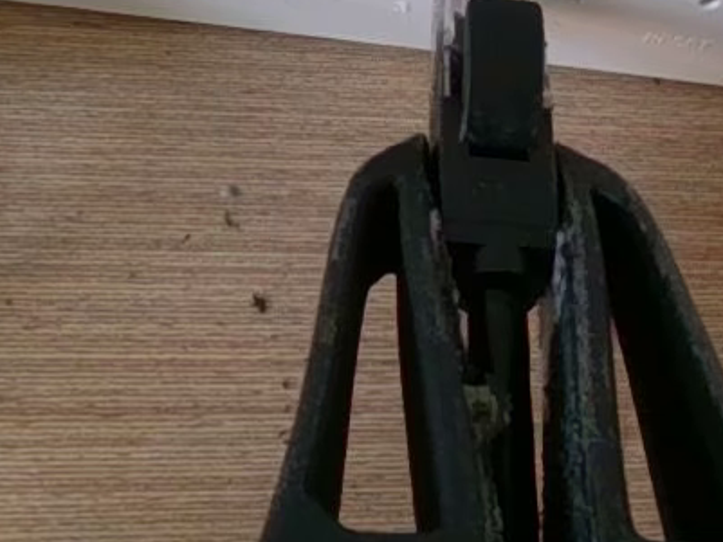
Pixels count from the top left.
1. Range to the spot at pixel [157, 539]? Round it.
Approximately 5 inches.
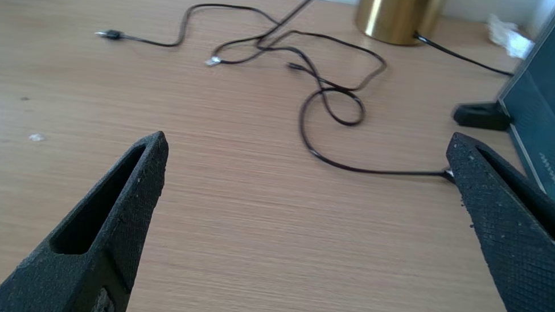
2. Range to the spot at pixel [312, 198]? Round it.
Approximately 13 inches.
